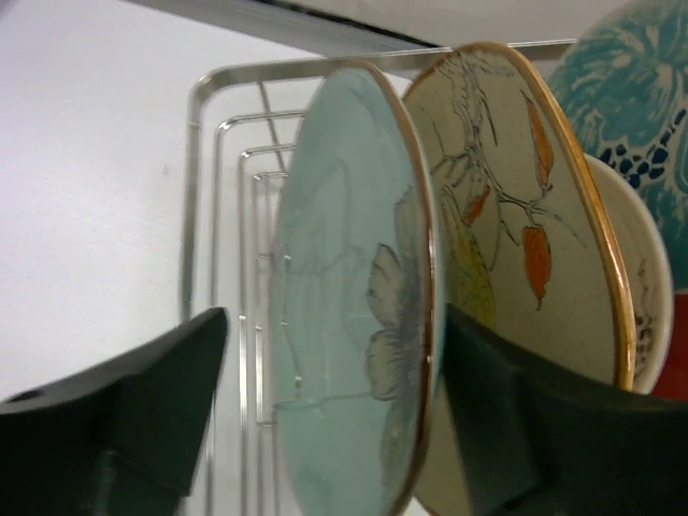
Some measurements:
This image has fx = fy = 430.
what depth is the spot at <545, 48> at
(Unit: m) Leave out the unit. 0.235
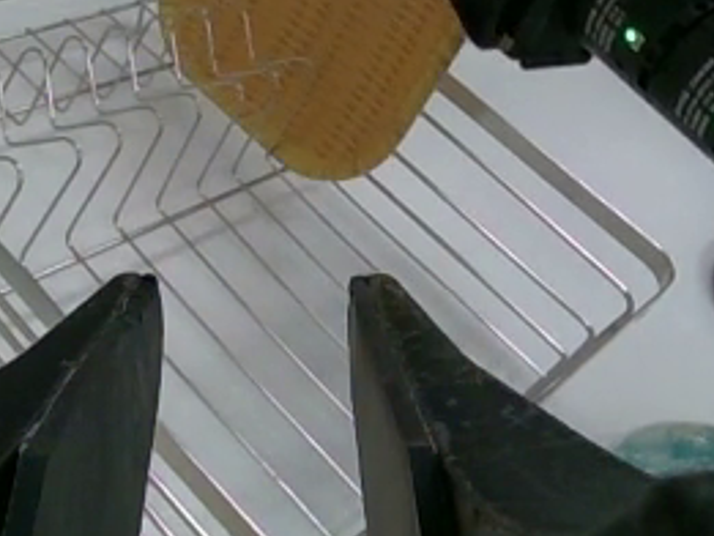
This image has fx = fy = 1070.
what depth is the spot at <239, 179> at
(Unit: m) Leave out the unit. 0.667
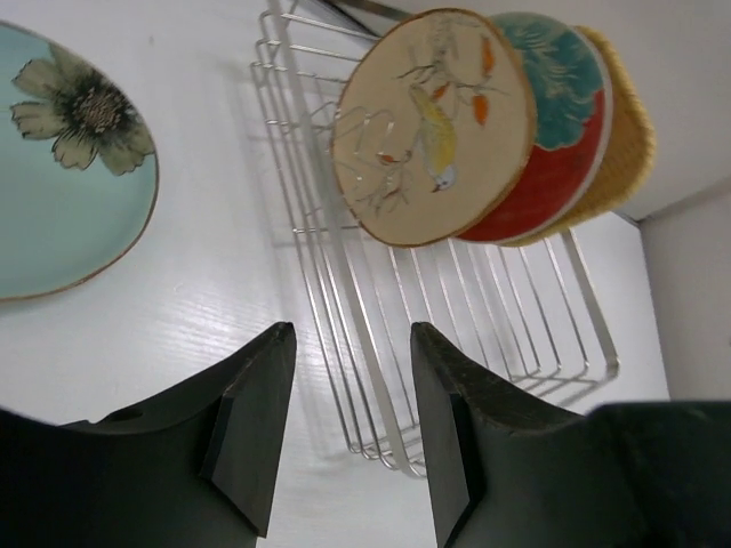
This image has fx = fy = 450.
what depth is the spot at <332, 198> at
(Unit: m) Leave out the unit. 0.445
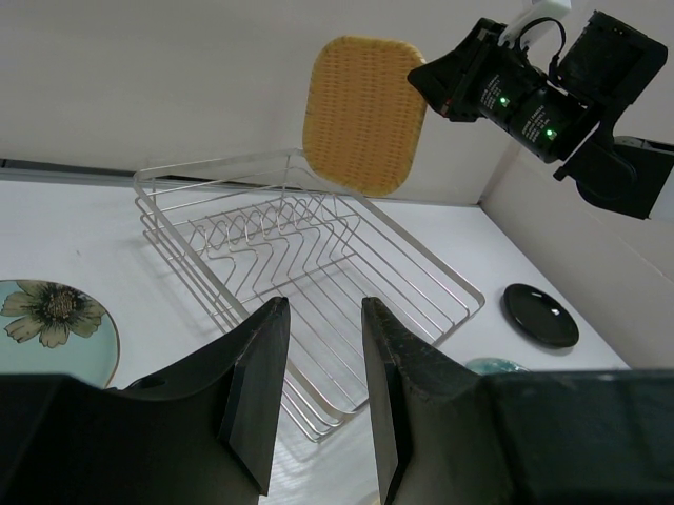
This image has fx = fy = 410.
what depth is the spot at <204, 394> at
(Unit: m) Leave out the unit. 0.064
